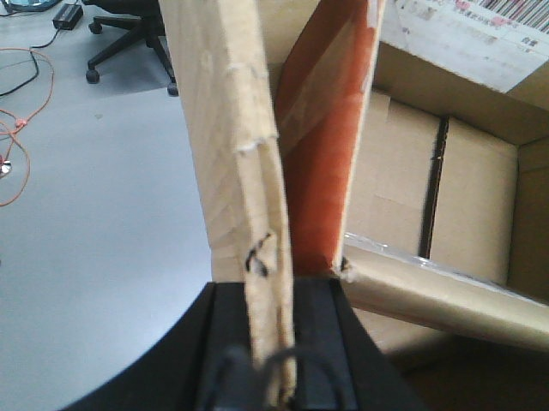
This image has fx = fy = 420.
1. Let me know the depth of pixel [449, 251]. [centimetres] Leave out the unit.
30.6
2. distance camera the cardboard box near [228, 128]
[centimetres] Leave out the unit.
9.7
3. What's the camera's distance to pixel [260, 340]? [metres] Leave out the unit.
0.087
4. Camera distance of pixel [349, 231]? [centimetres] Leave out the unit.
29.2
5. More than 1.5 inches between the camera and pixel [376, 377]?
Yes.
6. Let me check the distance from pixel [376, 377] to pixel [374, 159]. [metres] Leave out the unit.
0.253
